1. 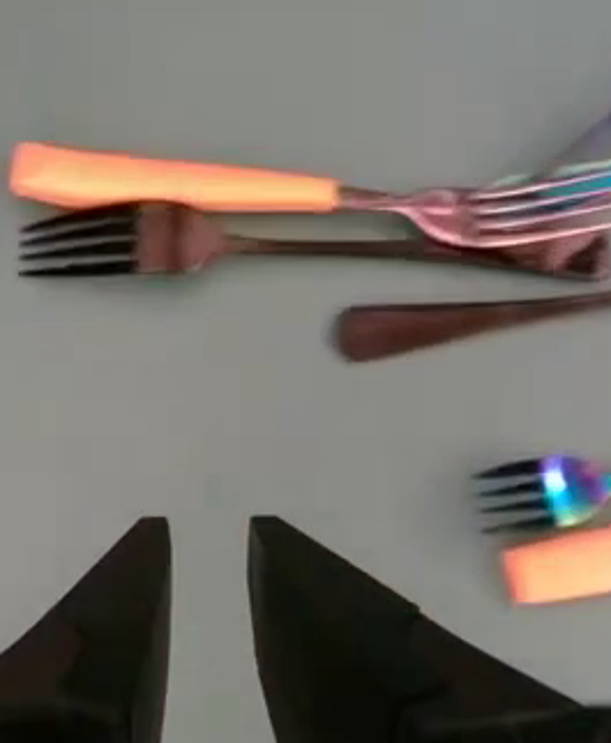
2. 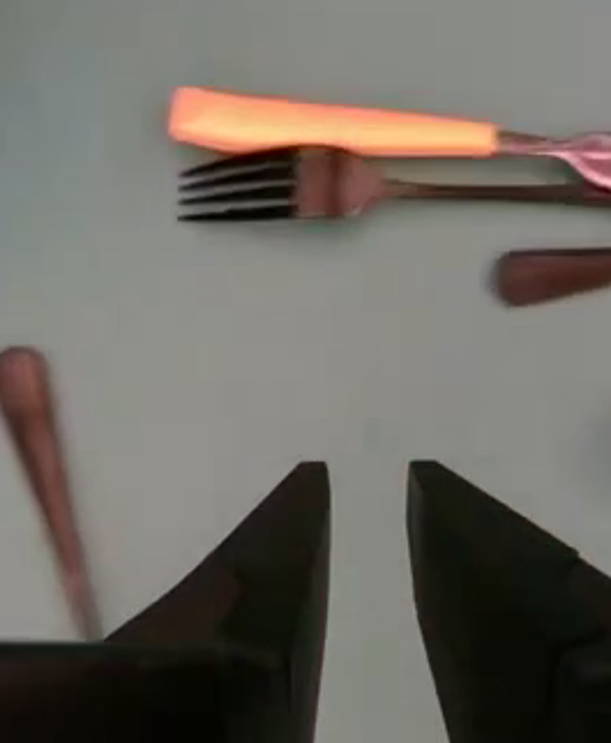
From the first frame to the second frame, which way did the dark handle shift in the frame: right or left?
Right.
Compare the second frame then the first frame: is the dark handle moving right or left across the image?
Left.
